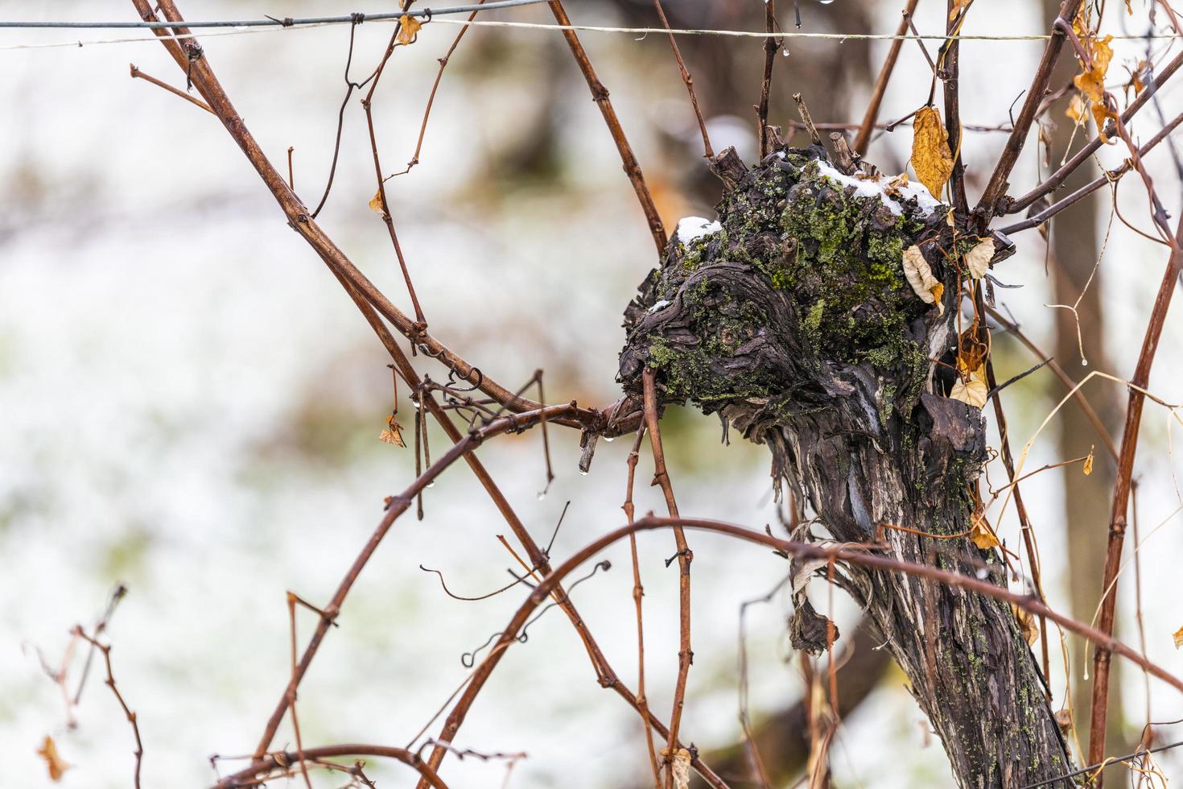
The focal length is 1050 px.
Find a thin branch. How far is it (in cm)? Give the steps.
Position in the image: (379, 173)
Opposite edges: (395, 24), (419, 324)
Size in pixels = sqrt((419 - 395)^2 + (324 - 24)^2) = 301 px
True size: about 14.5 cm
Distance from the camera = focal length * true size / size in pixels = 1050 * 14.5 / 301 = 50.6 cm
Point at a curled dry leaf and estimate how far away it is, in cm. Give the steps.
Position in the image: (1094, 82)
Opposite edges: (1095, 35), (1102, 138)
Size in pixels = sqrt((1102 - 1095)^2 + (138 - 35)^2) = 103 px
True size: about 4.3 cm
Distance from the camera = focal length * true size / size in pixels = 1050 * 4.3 / 103 = 43.8 cm
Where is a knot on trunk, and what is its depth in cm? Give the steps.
Position in the image: (814, 323)
Opposite edges: (682, 221), (974, 476)
Size in pixels = sqrt((974 - 682)^2 + (476 - 221)^2) = 388 px
True size: about 17.8 cm
Distance from the camera = focal length * true size / size in pixels = 1050 * 17.8 / 388 = 48.2 cm
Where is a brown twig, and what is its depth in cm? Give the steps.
Position in the image: (1019, 510)
Opposite edges: (983, 304), (1047, 673)
Size in pixels = sqrt((1047 - 983)^2 + (673 - 304)^2) = 375 px
True size: about 18.9 cm
Distance from the camera = focal length * true size / size in pixels = 1050 * 18.9 / 375 = 52.9 cm
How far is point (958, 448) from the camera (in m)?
0.484
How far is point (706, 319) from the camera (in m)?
0.477
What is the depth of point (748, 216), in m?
0.491
